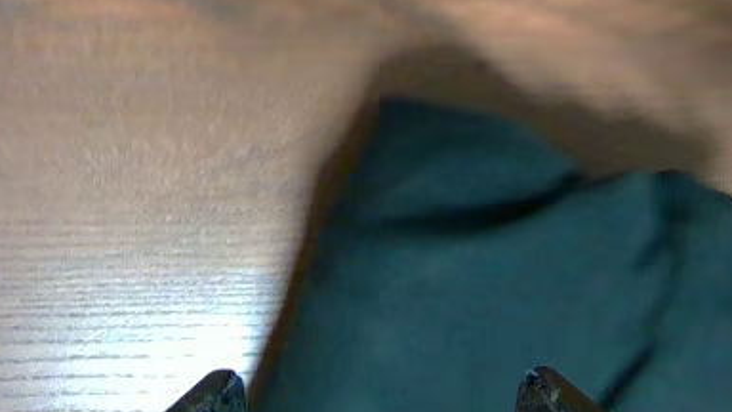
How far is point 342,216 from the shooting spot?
22.8 centimetres

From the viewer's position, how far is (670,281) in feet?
0.791

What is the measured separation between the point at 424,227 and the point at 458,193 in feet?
0.060

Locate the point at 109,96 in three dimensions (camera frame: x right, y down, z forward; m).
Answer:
(-0.102, -0.044, 0.247)

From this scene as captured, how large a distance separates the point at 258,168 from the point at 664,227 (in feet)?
0.546

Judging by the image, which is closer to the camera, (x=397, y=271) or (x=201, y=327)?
(x=397, y=271)

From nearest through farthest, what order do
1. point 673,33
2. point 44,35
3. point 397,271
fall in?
point 397,271
point 44,35
point 673,33

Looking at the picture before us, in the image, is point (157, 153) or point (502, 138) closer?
point (502, 138)

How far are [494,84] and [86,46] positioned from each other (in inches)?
6.84

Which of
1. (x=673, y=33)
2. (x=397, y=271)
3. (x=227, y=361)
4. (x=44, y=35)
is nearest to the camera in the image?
(x=397, y=271)

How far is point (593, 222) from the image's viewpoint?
23.0cm

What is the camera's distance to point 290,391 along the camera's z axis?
0.228 m

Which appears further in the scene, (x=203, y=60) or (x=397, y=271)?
(x=203, y=60)

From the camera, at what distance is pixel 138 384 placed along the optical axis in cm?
26.0

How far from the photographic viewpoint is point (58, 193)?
0.246m

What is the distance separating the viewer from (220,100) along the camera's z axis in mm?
256

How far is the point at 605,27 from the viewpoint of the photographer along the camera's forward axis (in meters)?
0.292

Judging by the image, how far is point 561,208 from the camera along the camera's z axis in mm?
228

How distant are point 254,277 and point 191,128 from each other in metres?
0.067

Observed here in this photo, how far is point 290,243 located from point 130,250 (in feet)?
0.212

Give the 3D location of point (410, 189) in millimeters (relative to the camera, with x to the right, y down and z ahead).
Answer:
(16, -6, 223)

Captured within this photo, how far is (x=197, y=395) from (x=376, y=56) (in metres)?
0.208

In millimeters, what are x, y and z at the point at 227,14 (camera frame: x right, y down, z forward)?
(-57, -79, 254)
